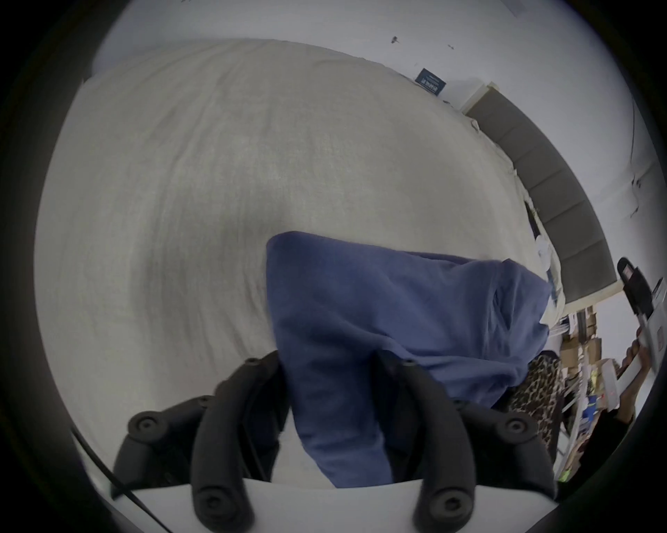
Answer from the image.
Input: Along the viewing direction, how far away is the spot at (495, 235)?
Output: About 27.1 centimetres.
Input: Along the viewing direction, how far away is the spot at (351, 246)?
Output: About 14.2 centimetres.
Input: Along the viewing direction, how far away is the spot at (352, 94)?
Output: About 25.2 centimetres.
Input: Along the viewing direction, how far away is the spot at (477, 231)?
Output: About 23.9 centimetres.
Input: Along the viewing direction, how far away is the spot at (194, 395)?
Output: About 7.8 centimetres.
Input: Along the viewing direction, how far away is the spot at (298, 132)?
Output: About 16.7 centimetres.
